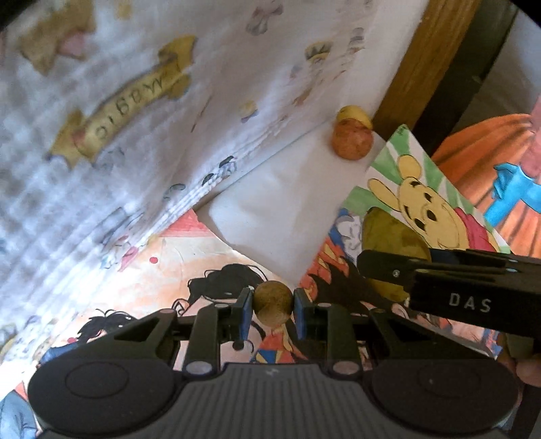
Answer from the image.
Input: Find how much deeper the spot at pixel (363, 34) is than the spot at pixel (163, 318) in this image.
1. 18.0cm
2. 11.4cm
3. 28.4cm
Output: 2
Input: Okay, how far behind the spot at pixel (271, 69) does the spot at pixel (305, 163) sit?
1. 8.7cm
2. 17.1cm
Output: 2
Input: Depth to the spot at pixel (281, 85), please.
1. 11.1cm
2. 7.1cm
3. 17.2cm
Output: 3
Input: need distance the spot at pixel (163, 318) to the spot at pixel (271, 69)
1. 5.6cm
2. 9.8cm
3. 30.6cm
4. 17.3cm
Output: 4
